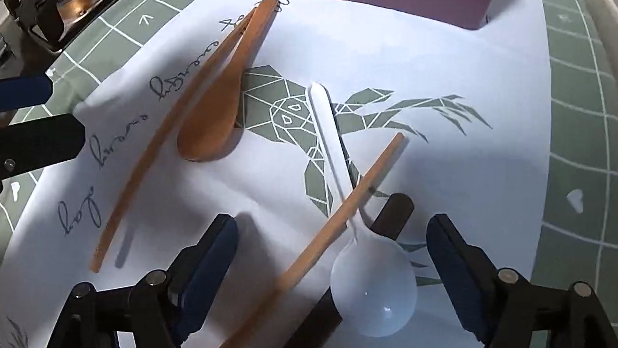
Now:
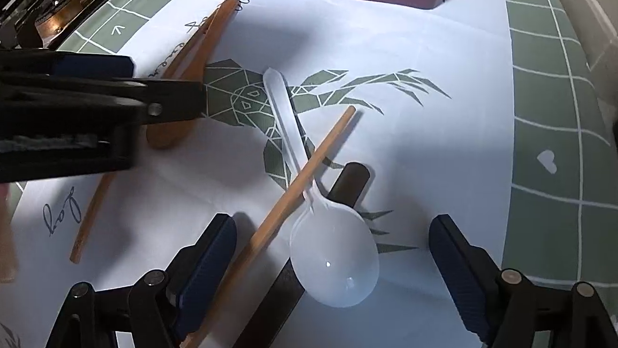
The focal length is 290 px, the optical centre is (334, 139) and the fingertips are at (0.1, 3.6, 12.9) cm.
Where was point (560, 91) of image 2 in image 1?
[593, 129]
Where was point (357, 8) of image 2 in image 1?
[402, 22]
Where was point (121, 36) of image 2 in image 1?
[149, 27]
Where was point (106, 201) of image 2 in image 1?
[131, 209]
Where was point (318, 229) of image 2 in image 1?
[359, 259]
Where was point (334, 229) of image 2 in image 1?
[375, 259]
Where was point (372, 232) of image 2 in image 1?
[412, 264]
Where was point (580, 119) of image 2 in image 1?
[610, 159]
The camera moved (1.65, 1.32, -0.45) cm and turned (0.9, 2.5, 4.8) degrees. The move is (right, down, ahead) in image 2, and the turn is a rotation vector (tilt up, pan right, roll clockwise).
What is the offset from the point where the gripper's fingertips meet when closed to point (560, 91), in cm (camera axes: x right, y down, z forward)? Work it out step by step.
In image 1: (593, 129)
Lens distortion: large, but it mostly cancels out here
Corrected for the turn = (593, 129) rotated by (-0.9, -2.5, -4.8) degrees = (569, 114)
Shift in y = 114 − 91 = 23 px
Pixels from centre = 114 − 139 = -25 px
Depth = (focal length × move down − pixels from centre × move ahead) ÷ shift = (290 × 1.32 − (-25) × (-0.45)) ÷ 23 = (382.8 − 11.25) ÷ 23 = 371.55 ÷ 23 = 16.2 cm
Right of the camera ≈ 16.5 cm
Down from the camera ≈ -3.5 cm
From the fingertips = (right, down, depth) − fingertips = (16.5, -3.5, 16.2) − (0.1, 3.6, 12.9) = (16.4, -7.1, 3.3) cm
Between the fingers? no
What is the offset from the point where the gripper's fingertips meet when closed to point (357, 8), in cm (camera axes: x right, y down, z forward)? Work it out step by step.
In image 1: (402, 22)
Lens distortion: too large to triangulate
Depth ≈ 20.3 cm
Right of the camera ≈ 1.8 cm
Down from the camera ≈ -10.0 cm
From the fingertips = (right, down, depth) − fingertips = (1.8, -10.0, 20.3) − (0.1, 3.6, 12.9) = (1.7, -13.6, 7.4) cm
Between the fingers? no
